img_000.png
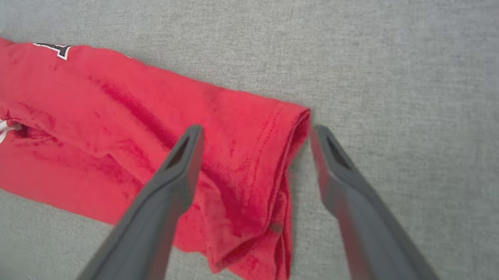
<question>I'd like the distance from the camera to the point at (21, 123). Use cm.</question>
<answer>Approximately 25.6 centimeters</answer>
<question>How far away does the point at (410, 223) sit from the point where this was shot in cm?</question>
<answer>Approximately 14.6 centimeters</answer>
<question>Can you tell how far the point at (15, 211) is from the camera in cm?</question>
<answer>Approximately 27.3 centimeters</answer>
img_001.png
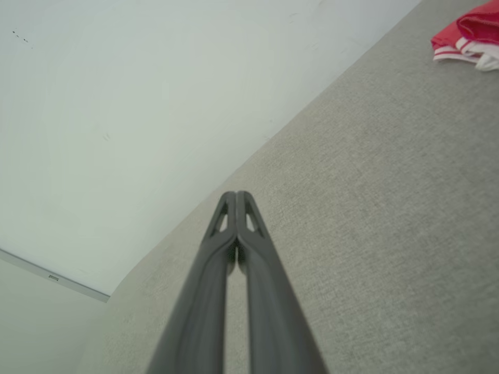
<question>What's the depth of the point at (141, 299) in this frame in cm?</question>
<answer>Approximately 46.3 centimeters</answer>
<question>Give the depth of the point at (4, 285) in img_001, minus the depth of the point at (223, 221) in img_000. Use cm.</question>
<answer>70.3 centimeters</answer>
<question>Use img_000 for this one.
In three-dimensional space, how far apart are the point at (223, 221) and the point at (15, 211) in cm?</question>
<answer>Approximately 24.9 centimeters</answer>
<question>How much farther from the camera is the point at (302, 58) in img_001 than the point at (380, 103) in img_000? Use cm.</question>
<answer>38.1 centimeters</answer>
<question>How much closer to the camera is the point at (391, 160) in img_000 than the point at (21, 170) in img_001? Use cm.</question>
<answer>53.7 centimeters</answer>
